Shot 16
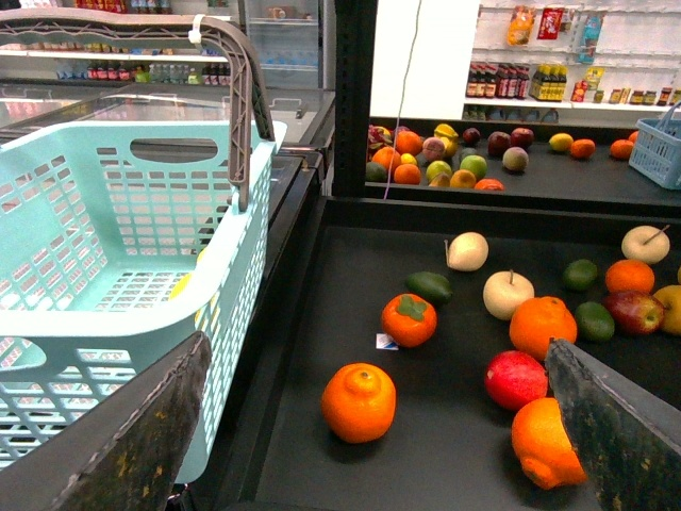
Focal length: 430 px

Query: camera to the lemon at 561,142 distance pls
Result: Roughly 1570 millimetres.
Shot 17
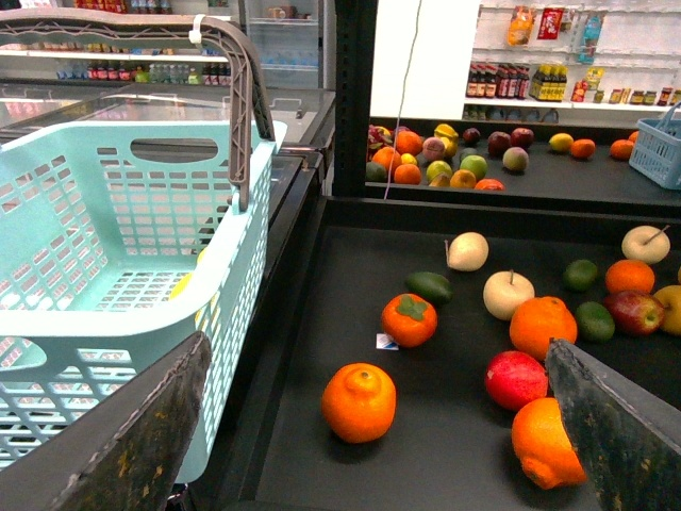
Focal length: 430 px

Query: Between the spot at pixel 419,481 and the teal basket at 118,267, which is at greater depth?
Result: The teal basket at 118,267.
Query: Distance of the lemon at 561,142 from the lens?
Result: Roughly 1570 millimetres.
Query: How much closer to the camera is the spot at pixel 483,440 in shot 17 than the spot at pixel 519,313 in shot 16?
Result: 130 millimetres.
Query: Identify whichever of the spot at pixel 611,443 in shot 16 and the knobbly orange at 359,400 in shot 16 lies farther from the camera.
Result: The knobbly orange at 359,400 in shot 16.
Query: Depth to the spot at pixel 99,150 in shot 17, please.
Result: Roughly 506 millimetres.
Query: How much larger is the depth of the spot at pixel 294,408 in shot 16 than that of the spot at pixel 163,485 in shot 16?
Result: Roughly 484 millimetres.
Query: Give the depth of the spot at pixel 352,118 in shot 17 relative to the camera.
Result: Roughly 933 millimetres.
